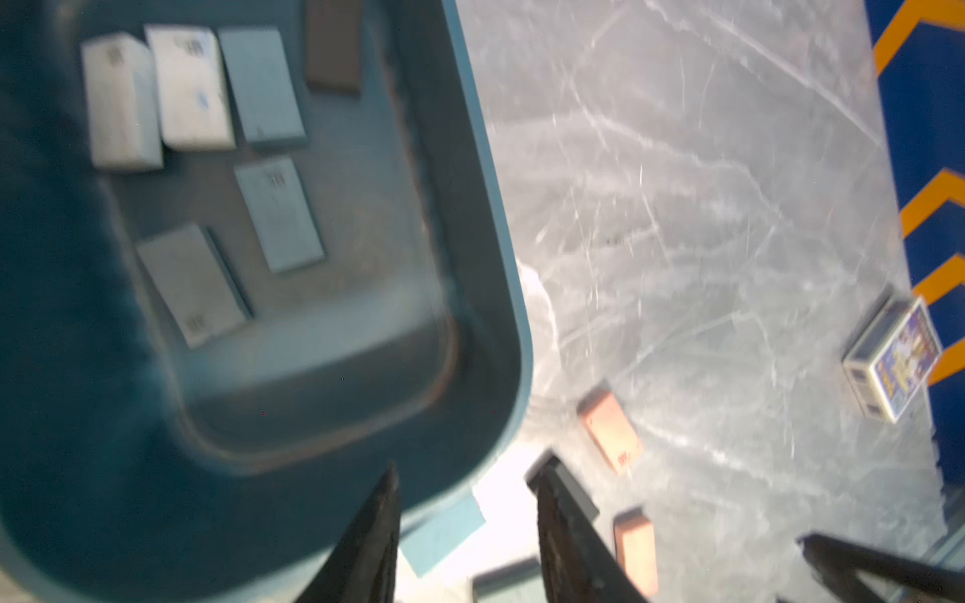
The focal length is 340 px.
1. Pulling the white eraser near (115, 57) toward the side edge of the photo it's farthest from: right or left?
right
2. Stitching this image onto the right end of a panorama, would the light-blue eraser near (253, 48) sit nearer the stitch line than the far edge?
yes
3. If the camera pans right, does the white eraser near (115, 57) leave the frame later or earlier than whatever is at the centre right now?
earlier
